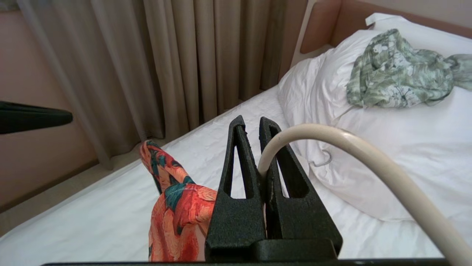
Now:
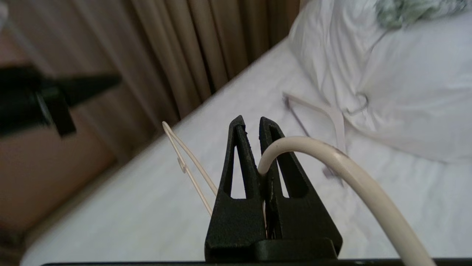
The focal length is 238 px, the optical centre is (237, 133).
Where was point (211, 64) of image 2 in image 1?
[205, 92]
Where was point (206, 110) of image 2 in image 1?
[194, 136]
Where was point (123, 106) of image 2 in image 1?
[114, 113]
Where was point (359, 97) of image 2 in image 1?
[324, 153]
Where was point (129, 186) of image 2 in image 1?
[111, 193]
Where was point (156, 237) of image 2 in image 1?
[128, 244]
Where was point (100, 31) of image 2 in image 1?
[111, 44]
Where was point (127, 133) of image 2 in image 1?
[111, 138]
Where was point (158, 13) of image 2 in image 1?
[168, 39]
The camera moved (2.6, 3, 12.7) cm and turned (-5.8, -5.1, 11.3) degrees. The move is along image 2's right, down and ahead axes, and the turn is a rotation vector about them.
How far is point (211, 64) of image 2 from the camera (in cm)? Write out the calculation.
Same point in image 1: (205, 92)
Lens distortion: small
With the camera's turn undone = (205, 92) rotated by (5.8, 5.1, -11.3) degrees = (216, 72)
Disparity in y = 72 - 64 = 8 px, too small to triangulate
Depth by eye ~ 167.8 cm
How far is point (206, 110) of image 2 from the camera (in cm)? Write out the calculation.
Same point in image 1: (194, 136)
Lens distortion: small
With the camera's turn undone = (194, 136) rotated by (5.8, 5.1, -11.3) degrees = (214, 118)
Disparity in x = 214 - 206 = 8 px, too small to triangulate
Depth by eye ~ 101.8 cm
